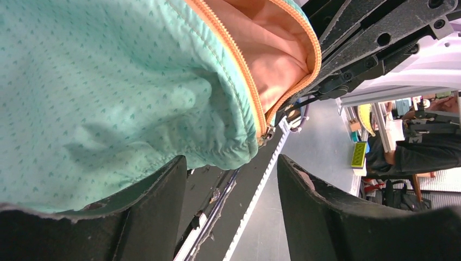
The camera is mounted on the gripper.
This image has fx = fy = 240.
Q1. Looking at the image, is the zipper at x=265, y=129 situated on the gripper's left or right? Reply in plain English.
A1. Relative to the end effector, the zipper at x=265, y=129 falls on the right.

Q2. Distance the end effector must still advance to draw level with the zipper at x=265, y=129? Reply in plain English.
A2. Along the gripper's pointing direction, the zipper at x=265, y=129 lies ahead of the fingertips by 0.011 metres.

